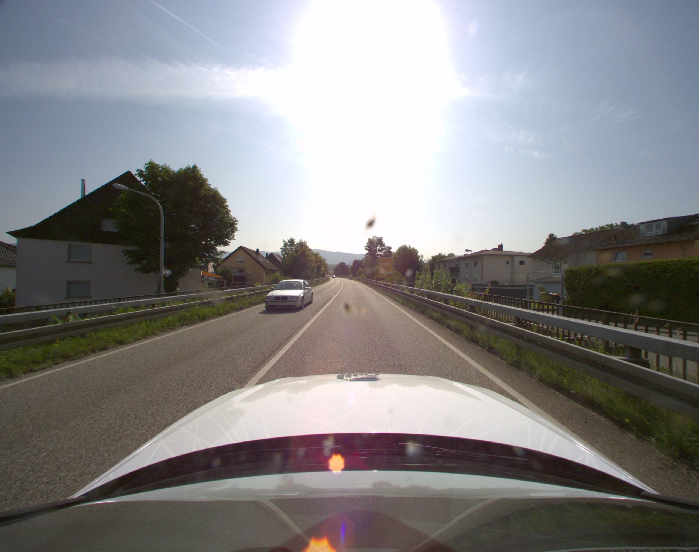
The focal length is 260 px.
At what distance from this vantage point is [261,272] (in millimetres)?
52219

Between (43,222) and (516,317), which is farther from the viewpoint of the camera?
(43,222)

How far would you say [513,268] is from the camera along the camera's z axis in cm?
5157

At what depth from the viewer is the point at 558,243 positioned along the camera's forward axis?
40.2 metres

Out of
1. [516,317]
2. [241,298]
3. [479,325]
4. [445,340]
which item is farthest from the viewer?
[241,298]

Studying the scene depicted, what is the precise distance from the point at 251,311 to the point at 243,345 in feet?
20.9

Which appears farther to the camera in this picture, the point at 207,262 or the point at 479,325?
the point at 207,262

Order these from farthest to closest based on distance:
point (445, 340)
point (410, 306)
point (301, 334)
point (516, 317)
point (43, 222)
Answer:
point (43, 222) → point (410, 306) → point (301, 334) → point (445, 340) → point (516, 317)

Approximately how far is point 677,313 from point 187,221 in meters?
31.6

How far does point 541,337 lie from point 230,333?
24.0ft

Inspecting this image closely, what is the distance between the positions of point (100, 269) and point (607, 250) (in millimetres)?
52184

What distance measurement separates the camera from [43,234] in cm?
2017

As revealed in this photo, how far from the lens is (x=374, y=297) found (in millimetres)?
18636

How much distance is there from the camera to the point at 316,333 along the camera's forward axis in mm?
6963

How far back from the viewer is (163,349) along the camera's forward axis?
5692mm

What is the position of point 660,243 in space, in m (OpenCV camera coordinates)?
(30.10, -2.99, 25.72)

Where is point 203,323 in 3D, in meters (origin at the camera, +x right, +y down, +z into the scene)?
(-5.13, 1.65, 8.89)

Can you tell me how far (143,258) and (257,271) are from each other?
30579 millimetres

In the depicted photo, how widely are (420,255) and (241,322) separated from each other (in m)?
66.7

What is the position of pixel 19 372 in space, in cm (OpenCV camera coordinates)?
(-544, 156, 424)

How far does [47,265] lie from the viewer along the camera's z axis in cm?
2034

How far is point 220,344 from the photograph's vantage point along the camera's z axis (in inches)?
237

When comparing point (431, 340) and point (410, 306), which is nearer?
point (431, 340)
